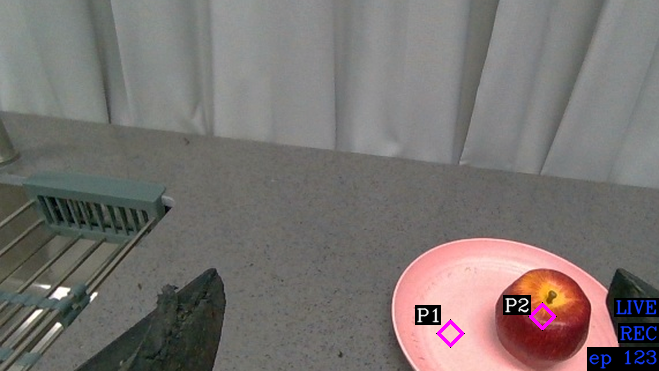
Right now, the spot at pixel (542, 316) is 314 mm from the gripper tips.
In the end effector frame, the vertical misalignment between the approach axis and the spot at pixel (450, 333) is 263 mm down.
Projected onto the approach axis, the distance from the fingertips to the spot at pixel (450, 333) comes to 238 mm.
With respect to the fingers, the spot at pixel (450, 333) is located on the right.
